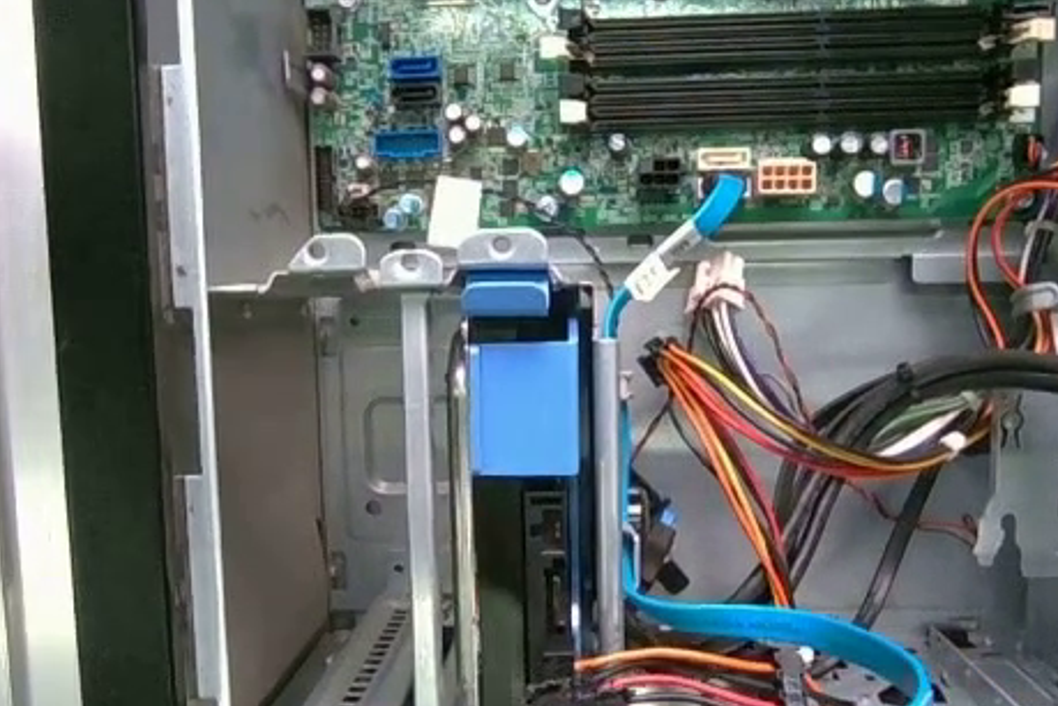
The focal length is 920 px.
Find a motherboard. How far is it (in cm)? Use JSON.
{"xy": [586, 17], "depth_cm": 30.6}
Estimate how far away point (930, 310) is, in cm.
32.3
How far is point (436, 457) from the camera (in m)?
0.19
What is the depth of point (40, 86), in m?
0.17
